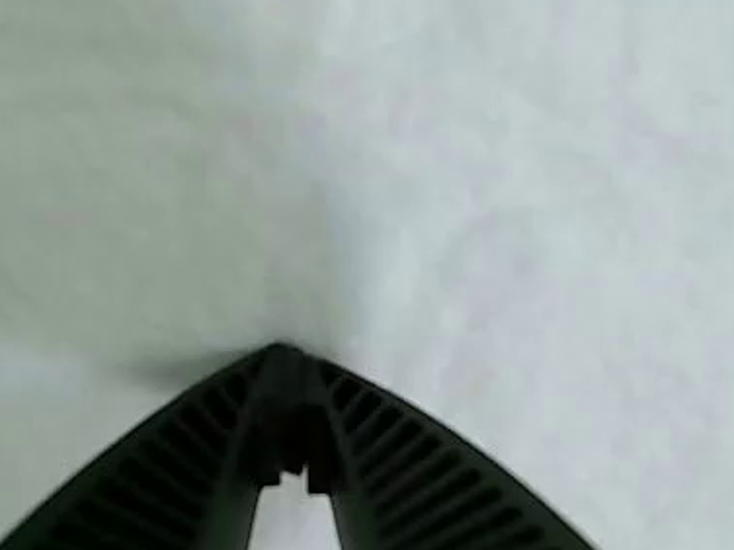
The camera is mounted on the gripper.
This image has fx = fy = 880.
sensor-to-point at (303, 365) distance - 5.1 inches
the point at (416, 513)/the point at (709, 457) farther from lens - The point at (709, 457)
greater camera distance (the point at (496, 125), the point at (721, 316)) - The point at (721, 316)
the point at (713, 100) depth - 5.6 inches
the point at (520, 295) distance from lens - 6.0 inches
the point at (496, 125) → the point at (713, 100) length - 1.4 inches
